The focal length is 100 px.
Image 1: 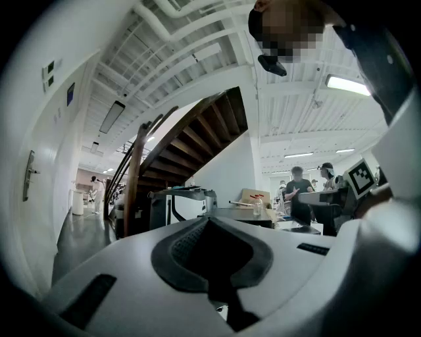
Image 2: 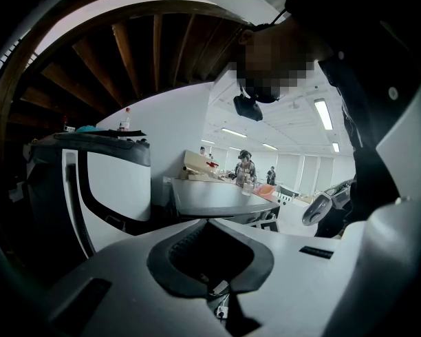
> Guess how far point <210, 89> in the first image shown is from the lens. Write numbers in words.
four feet
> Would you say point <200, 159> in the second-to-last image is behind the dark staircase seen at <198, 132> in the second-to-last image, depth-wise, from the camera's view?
yes
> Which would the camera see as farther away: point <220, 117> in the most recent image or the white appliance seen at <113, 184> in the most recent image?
point <220, 117> in the most recent image
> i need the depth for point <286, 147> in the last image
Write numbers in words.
fifteen feet
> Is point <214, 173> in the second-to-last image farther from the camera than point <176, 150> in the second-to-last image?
yes
